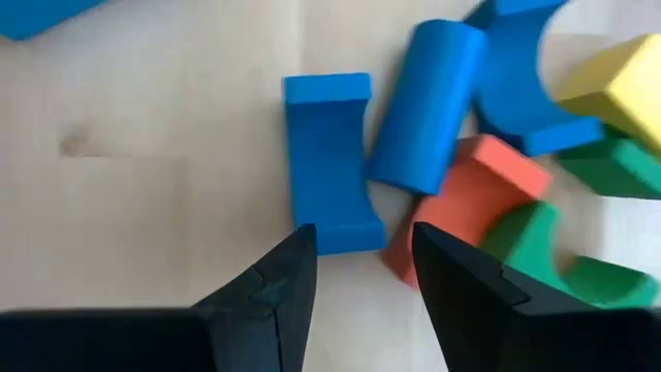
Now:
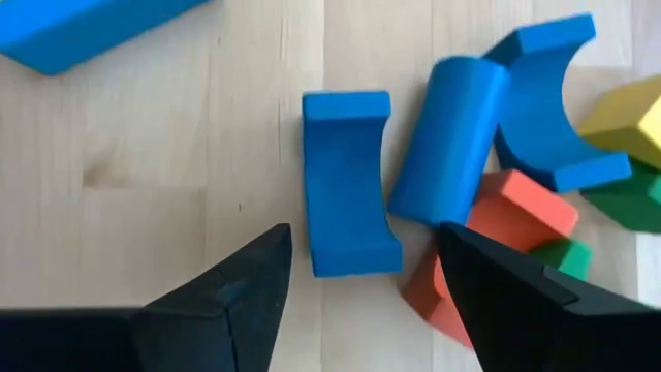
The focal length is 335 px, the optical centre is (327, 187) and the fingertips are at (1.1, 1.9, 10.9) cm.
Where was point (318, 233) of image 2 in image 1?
[303, 207]
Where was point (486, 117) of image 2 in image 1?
[463, 83]
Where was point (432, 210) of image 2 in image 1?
[409, 176]
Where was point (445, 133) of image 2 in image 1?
[422, 98]
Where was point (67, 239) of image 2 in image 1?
[48, 209]
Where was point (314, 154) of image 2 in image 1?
[296, 134]
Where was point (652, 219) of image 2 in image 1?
[618, 182]
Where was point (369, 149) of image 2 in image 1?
[350, 130]
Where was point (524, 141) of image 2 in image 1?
[500, 105]
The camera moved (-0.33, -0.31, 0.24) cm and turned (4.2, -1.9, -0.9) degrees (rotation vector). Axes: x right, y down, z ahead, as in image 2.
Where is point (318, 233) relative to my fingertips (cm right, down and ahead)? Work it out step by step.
Same point in image 1: (303, 207)
Lens distortion: small, but the parallax is too slight for a reliable depth
Depth by eye ~ 12.0 cm
Right of the camera = (x - centre x) * depth / focal length = (318 - 327) * 12.0 / 335 = -0.3 cm
Down from the camera = (y - centre y) * depth / focal length = (233 - 187) * 12.0 / 335 = 1.6 cm
From the fingertips = (right, down, depth) - fingertips = (-0.3, 1.6, 12.0) - (1.1, 1.9, 10.9) = (-1.4, -0.3, 1.1) cm
Between the fingers? maybe
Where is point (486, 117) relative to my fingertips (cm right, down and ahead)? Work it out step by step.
Same point in image 1: (463, 83)
Lens distortion: small, but the parallax is too slight for a reliable depth
Depth by eye ~ 11.8 cm
Right of the camera = (x - centre x) * depth / focal length = (486 - 327) * 11.8 / 335 = 5.6 cm
Down from the camera = (y - centre y) * depth / focal length = (117 - 187) * 11.8 / 335 = -2.5 cm
From the fingertips = (right, down, depth) - fingertips = (5.6, -2.5, 11.8) - (1.1, 1.9, 10.9) = (4.5, -4.4, 0.9) cm
Between the fingers? no
